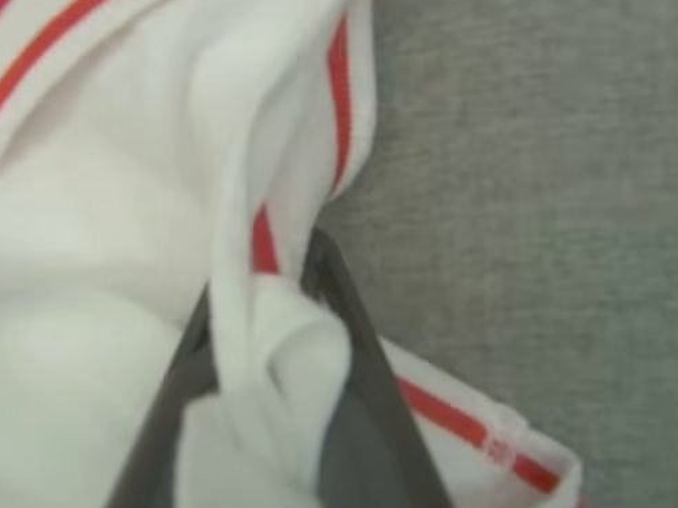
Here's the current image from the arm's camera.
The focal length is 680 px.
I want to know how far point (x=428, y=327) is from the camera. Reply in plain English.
Point (x=428, y=327) has a depth from the camera of 0.110 m.
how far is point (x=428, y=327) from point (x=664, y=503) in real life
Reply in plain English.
Between point (x=664, y=503) and point (x=428, y=327), the distance is 0.043 m.
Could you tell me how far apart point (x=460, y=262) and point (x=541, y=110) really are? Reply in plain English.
Going straight from point (x=460, y=262) to point (x=541, y=110) covers 0.027 m.
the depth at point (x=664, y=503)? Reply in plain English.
The depth of point (x=664, y=503) is 0.110 m.
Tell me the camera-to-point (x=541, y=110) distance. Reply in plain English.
The camera sees point (x=541, y=110) at a depth of 0.108 m.
